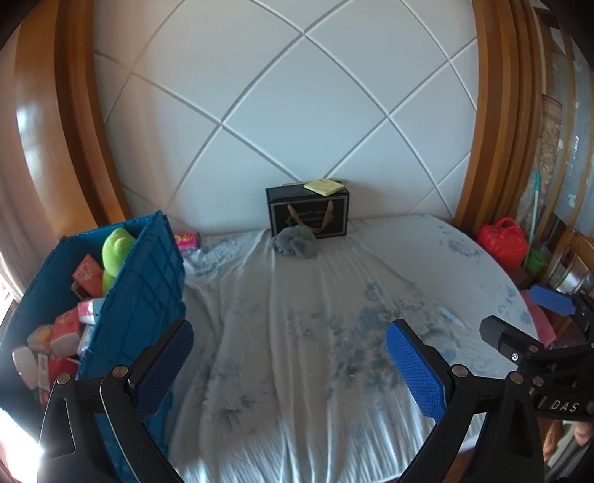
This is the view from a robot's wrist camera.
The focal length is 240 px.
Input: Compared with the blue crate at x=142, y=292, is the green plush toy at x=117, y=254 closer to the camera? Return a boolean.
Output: false
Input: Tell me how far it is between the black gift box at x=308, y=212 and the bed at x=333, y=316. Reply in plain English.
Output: The black gift box at x=308, y=212 and the bed at x=333, y=316 are 36.0 centimeters apart.
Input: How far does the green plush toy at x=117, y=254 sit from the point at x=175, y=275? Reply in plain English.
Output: Measured point to point, the point at x=175, y=275 and the green plush toy at x=117, y=254 are 15.5 centimeters apart.
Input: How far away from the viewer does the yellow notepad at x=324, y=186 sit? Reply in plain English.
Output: The distance from the camera to the yellow notepad at x=324, y=186 comes out to 79.8 centimeters.
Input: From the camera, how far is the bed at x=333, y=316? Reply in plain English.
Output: Seen from the camera, the bed at x=333, y=316 lies at a depth of 60.1 centimeters.
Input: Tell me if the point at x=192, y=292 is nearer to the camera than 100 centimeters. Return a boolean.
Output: true
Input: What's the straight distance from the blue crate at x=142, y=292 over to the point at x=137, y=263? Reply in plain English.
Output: The straight-line distance between the blue crate at x=142, y=292 and the point at x=137, y=263 is 5.5 centimeters.
